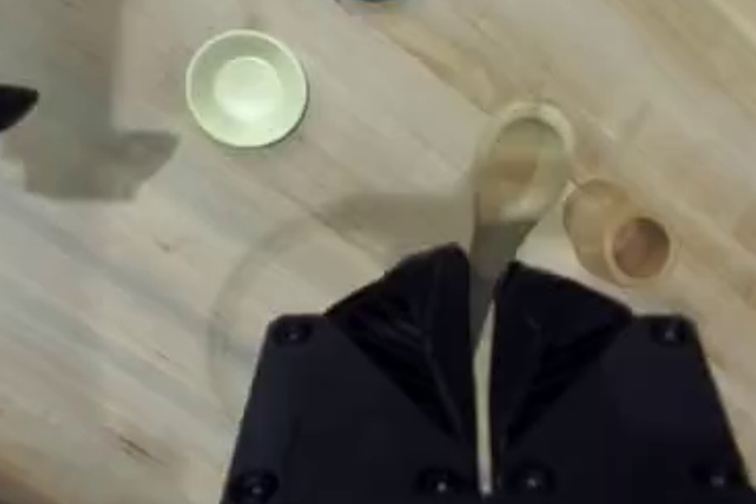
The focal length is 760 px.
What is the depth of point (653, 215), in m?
0.54
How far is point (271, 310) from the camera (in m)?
0.54
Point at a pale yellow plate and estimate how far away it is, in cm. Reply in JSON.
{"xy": [244, 71], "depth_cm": 52.2}
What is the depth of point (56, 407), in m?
0.51
